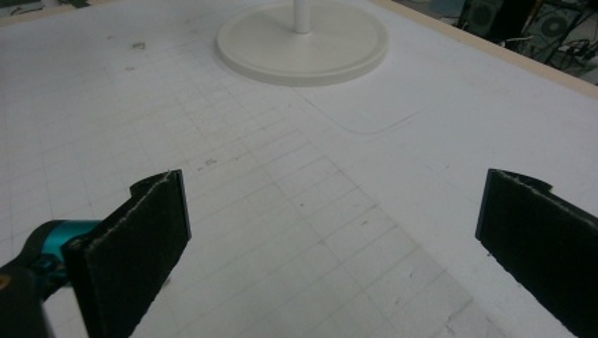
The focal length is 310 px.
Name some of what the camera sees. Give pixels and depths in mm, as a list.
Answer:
- stand [303,45]: 350 mm
- gridded mat [296,211]: 210 mm

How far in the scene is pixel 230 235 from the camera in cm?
19.8

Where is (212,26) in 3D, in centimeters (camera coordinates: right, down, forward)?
(-11.8, -19.5, 41.7)

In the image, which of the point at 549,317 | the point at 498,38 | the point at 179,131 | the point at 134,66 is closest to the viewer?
the point at 549,317

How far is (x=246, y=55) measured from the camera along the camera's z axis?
1.106 feet

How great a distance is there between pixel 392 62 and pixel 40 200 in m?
0.349

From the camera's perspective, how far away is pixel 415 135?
26.0cm

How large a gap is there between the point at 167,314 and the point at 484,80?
350 millimetres

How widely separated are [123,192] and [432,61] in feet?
1.100

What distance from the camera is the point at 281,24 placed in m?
0.389

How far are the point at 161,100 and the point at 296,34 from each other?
178 millimetres

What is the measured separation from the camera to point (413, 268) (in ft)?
0.593

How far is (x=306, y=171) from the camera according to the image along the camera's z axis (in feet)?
0.770

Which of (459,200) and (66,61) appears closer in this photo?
(459,200)

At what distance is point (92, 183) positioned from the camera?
0.229 metres

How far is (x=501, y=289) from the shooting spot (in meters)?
0.171

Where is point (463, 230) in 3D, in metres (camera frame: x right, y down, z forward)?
(0.107, 0.040, 0.198)

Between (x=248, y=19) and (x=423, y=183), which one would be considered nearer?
(x=423, y=183)
